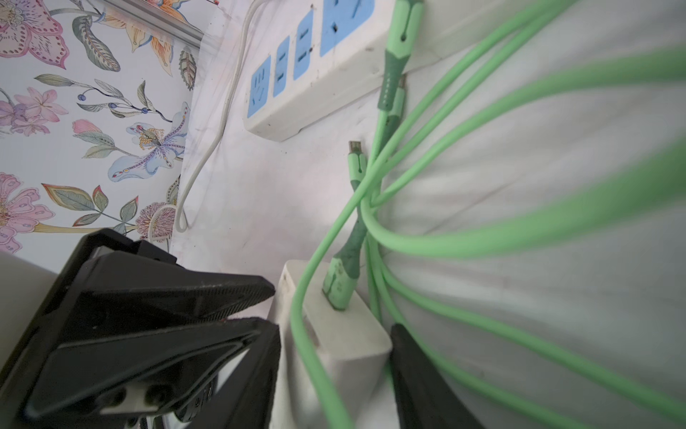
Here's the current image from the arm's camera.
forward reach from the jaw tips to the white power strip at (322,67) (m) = 0.07
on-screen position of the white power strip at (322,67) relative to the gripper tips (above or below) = above
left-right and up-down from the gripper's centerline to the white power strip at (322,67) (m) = left 0.01, up 0.09
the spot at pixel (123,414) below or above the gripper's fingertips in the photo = below
